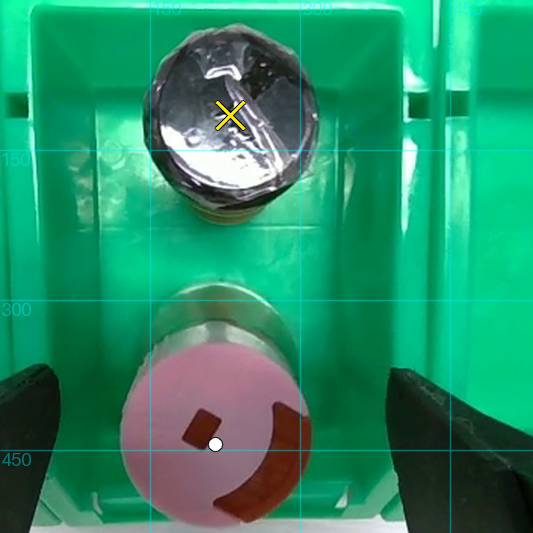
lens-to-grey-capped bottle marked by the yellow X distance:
0.134 metres.
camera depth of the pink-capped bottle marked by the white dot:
0.142 metres.
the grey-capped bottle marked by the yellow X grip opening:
0.041 metres.
